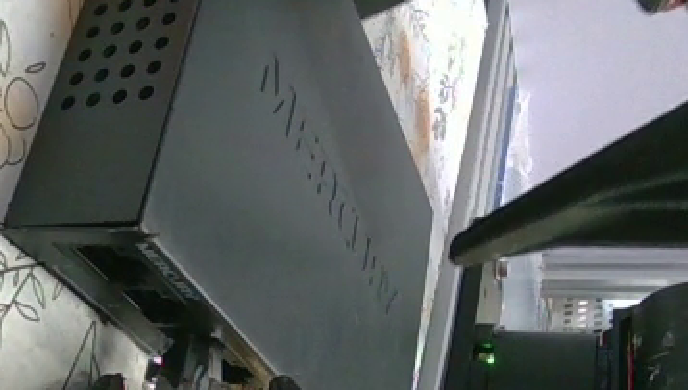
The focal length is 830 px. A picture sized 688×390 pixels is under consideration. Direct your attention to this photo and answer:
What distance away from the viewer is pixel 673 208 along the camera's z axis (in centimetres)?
21.1

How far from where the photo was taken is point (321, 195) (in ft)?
0.600

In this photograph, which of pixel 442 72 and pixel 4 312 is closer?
pixel 4 312

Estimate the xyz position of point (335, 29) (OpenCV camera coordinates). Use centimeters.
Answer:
(-0.3, -3.7, 19.7)

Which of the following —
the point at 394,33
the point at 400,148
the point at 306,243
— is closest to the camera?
the point at 306,243

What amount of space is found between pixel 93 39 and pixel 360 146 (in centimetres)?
8.9

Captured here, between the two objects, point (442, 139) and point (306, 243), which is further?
point (442, 139)

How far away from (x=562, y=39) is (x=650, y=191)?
19.17 inches

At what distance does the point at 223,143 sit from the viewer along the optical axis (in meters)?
0.139

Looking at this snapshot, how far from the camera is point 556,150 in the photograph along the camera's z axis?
741mm

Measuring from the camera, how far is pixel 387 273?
0.754 ft

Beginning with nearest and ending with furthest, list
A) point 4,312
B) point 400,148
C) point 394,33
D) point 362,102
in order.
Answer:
point 4,312 → point 362,102 → point 400,148 → point 394,33

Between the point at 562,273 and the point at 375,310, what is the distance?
2.110 feet

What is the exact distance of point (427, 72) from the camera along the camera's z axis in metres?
0.401

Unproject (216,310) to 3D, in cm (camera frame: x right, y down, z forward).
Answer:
(-2.1, 1.9, 13.3)

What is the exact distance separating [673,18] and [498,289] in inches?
9.96

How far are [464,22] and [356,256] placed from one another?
1.039 ft

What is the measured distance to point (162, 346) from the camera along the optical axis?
0.498 feet

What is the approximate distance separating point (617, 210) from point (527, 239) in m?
0.021

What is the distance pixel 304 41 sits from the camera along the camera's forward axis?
17.6cm

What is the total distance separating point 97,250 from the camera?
0.121 metres

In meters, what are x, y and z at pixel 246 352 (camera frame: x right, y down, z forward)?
(-0.018, 0.028, 0.147)

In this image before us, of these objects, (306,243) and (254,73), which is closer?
(254,73)
